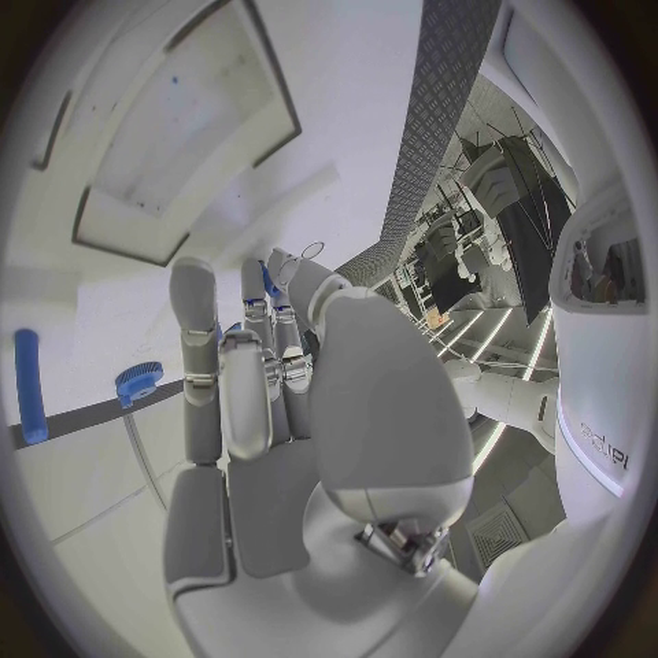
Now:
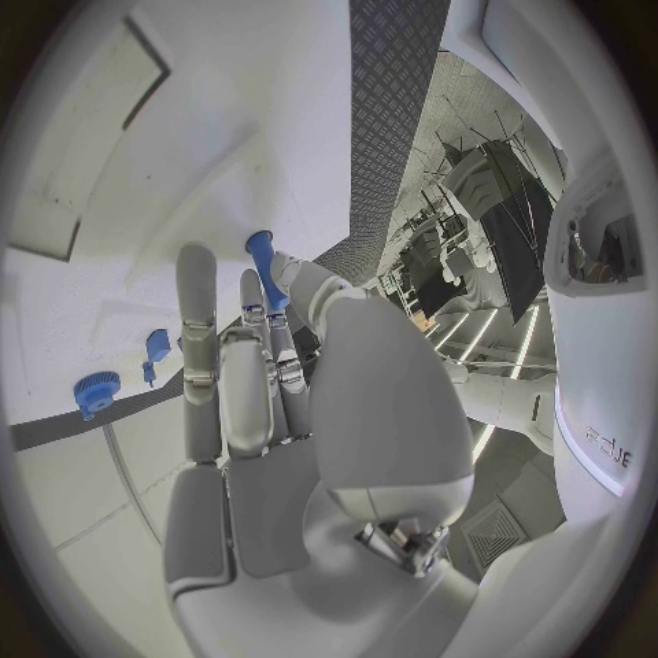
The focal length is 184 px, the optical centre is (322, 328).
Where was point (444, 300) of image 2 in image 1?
[459, 297]
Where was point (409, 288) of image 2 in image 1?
[423, 283]
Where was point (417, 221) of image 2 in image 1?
[433, 215]
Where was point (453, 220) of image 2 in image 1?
[469, 215]
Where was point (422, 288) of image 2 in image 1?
[437, 283]
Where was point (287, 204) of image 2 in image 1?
[338, 218]
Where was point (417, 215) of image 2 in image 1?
[433, 210]
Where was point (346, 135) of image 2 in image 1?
[392, 165]
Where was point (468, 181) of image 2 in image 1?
[484, 178]
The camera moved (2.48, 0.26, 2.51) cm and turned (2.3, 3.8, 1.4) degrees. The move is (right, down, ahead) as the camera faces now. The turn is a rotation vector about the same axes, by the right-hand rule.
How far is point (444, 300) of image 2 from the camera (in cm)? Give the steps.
In image 1: (459, 297)
Lens distortion: too large to triangulate
Depth ≈ 215.1 cm
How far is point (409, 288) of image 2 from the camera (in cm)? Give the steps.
In image 1: (423, 283)
Lens distortion: too large to triangulate
Depth ≈ 270.7 cm
